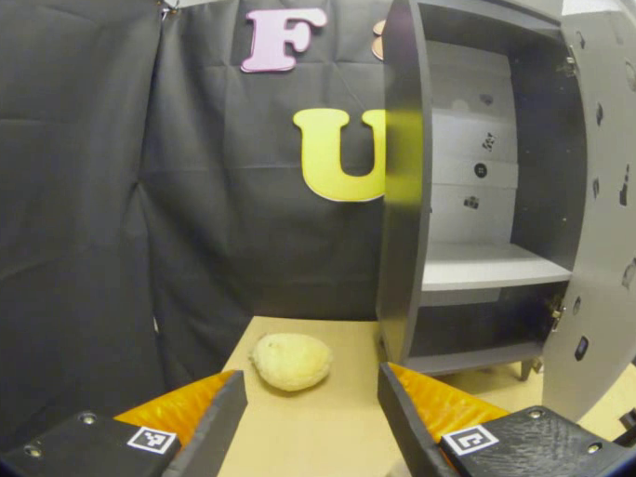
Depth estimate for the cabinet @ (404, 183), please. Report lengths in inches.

20.0

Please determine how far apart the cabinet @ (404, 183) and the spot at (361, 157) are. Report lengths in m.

0.362

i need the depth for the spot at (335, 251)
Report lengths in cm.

87.1

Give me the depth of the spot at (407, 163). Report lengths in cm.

48.5

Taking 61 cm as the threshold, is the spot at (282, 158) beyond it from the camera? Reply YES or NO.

YES

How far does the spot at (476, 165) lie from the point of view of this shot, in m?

0.669

